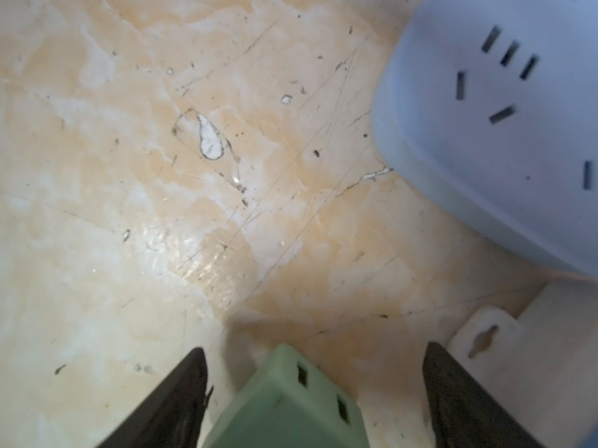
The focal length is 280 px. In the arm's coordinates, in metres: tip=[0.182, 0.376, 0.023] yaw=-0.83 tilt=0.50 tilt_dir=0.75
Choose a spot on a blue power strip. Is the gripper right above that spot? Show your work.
Blue power strip: at (548, 135)
Where the gripper would land: (308, 365)
Offset right in the picture ~ 0.066 m
Offset up in the picture ~ 0.067 m
Picture right, in the arm's axes = (cos(yaw), sin(yaw)) = (cos(-0.83), sin(-0.83)) = (0.675, -0.738)
Picture up, in the arm's axes = (-sin(yaw), cos(yaw)) = (0.738, 0.675)
Move = offset right * picture right + offset up * picture up = 0.066 * (0.675, -0.738) + 0.067 * (0.738, 0.675) = (0.094, -0.003) m
Goal = tip + move = (0.182, 0.376) + (0.094, -0.003) = (0.276, 0.373) m
Distance to move = sqrt(0.094**2 + (-0.003)**2) = 0.094 m
Lined up (within 0.02 m)? 0.094 >= 0.02, so no
